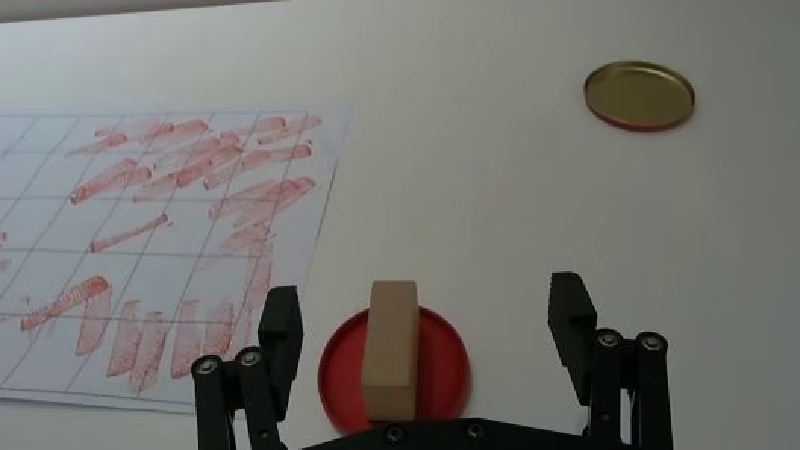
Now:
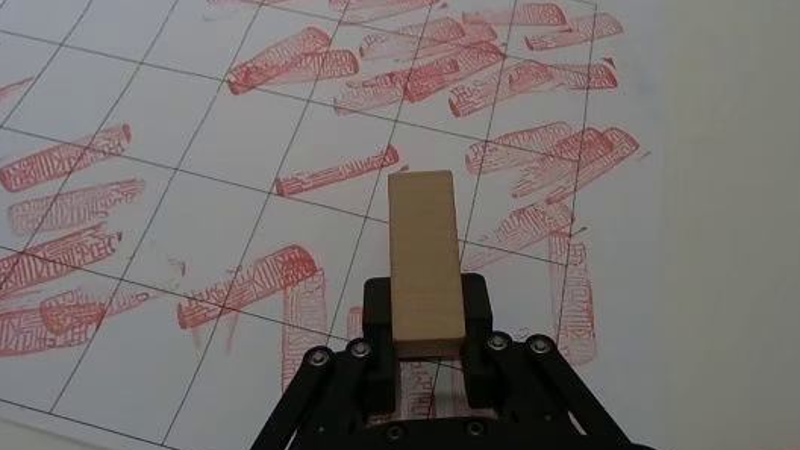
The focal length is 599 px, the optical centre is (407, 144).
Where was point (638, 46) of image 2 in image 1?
[329, 129]
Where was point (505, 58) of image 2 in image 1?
[242, 152]
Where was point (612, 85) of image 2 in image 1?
[308, 155]
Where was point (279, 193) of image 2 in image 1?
[92, 250]
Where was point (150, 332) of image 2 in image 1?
[3, 336]
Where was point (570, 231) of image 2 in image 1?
[265, 238]
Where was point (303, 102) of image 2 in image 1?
[115, 200]
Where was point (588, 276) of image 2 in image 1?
[272, 260]
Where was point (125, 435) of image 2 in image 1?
out of view
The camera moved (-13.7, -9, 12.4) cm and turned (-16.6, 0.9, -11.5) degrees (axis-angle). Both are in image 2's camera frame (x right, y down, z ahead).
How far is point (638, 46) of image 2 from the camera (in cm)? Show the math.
Same point in image 1: (329, 129)
Lens distortion: small
With the camera's turn undone = (329, 129) rotated by (16.6, -0.9, 11.5) degrees = (338, -68)
Disparity in x = 338 − 638 = -300 px
Pixels from centre = 338 − 407 = -69 px
Depth = (focal length × move right − pixels from centre × move ahead) / disparity = (599 × (-13.7) − (-69) × 12.4) / (-300) = (-8206.3 − (-855.6)) / (-300) = -7350.7 / (-300) = 24.5 cm
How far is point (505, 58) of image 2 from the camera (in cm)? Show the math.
Same point in image 1: (242, 152)
Lens distortion: small
With the camera's turn undone = (242, 152) rotated by (16.6, -0.9, 11.5) degrees = (244, -62)
Disparity in x = 244 − 505 = -261 px
Pixels from centre = 244 − 407 = -163 px
Depth = (focal length × move right − pixels from centre × move ahead) / disparity = (599 × (-13.7) − (-163) × 12.4) / (-261) = (-8206.3 − (-2021.2)) / (-261) = -6185.1 / (-261) = 23.7 cm
